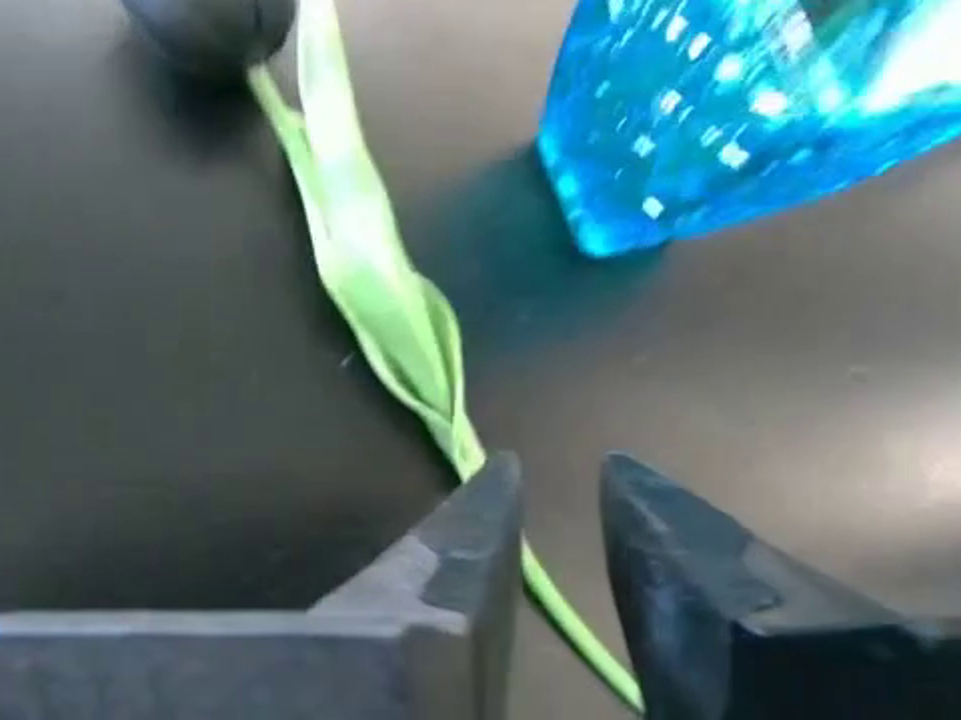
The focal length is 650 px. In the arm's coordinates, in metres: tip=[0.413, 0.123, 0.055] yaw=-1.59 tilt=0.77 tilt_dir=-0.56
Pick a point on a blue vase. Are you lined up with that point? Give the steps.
Blue vase: pixel (761, 111)
Going straight down, the gripper lands at: (440, 503)
Gap right in the image: about 0.025 m
Gap up in the image: about 0.062 m
Image right, in the arm's axes = (cos(yaw), sin(yaw)) = (cos(-1.59), sin(-1.59)) = (-0.019, -1.000)
Image up, in the arm's axes = (-sin(yaw), cos(yaw)) = (1.000, -0.019)
Move = gap right * image right + gap up * image up = 0.025 * (-0.019, -1.000) + 0.062 * (1.000, -0.019) = (0.062, -0.026) m
Goal = tip + move = (0.413, 0.123) + (0.062, -0.026) = (0.475, 0.097) m
Length of the move = sqrt(0.062^2 + (-0.026)^2) = 0.067 m
Lined up (within 0.02 m)? 0.067 >= 0.02, so no
